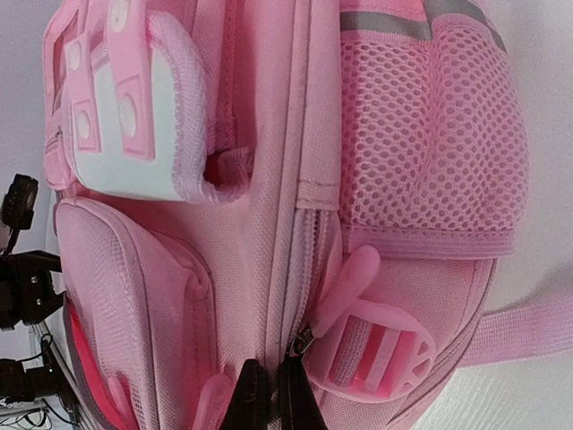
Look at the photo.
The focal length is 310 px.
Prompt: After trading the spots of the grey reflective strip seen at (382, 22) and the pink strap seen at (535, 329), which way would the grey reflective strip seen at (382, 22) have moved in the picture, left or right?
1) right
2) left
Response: 1

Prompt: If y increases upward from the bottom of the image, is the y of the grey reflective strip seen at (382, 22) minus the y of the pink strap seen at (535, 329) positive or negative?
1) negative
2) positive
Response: 2

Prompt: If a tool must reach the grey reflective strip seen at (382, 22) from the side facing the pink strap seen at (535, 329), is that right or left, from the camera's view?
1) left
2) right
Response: 2

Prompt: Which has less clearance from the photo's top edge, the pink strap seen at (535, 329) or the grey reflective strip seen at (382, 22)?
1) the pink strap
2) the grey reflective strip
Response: 2

